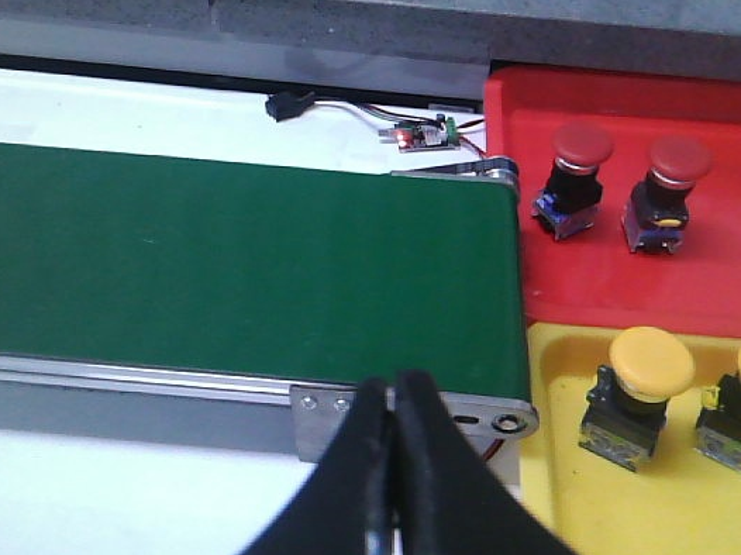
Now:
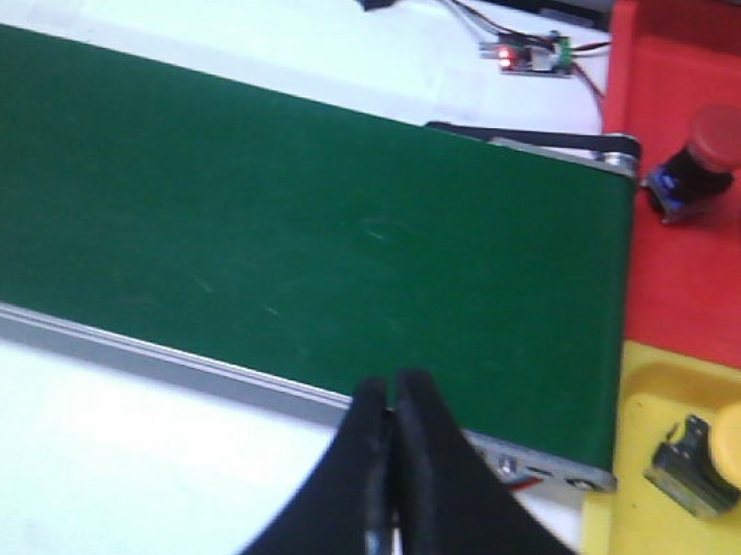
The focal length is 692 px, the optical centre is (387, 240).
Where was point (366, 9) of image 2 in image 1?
[279, 120]
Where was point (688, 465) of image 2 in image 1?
[606, 406]
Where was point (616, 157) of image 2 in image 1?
[496, 172]
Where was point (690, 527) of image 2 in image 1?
[632, 483]
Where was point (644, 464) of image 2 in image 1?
[576, 434]
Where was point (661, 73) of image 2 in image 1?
[534, 135]
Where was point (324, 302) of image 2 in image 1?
[253, 303]
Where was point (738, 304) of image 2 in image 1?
[635, 293]
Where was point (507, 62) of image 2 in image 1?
[404, 143]
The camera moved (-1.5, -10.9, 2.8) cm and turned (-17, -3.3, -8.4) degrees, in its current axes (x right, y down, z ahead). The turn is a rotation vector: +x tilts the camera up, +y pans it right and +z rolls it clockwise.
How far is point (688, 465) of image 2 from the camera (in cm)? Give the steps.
In image 1: (606, 406)
Lens distortion: small
Corrected for the turn = (606, 406) rotated by (17, 3.3, 8.4) degrees = (631, 232)
Disparity in y = 232 - 465 = -233 px
Pixels from centre = 232 - 240 = -8 px
Depth = (focal length · move down - pixels from centre · move ahead) / disparity = (692 · (-10.9) - (-8) · 2.8) / (-233) = (-7542.8 - (-22.4)) / (-233) = -7520.4 / (-233) = 32.3 cm
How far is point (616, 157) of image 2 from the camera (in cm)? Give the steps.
In image 1: (496, 172)
Lens distortion: small
Corrected for the turn = (496, 172) rotated by (17, 3.3, 8.4) degrees = (573, -28)
Disparity in y = -28 - 157 = -185 px
Pixels from centre = -28 - 240 = -268 px
Depth = (focal length · move down - pixels from centre · move ahead) / disparity = (692 · (-10.9) - (-268) · 2.8) / (-185) = (-7542.8 - (-750.4)) / (-185) = -6792.4 / (-185) = 36.7 cm
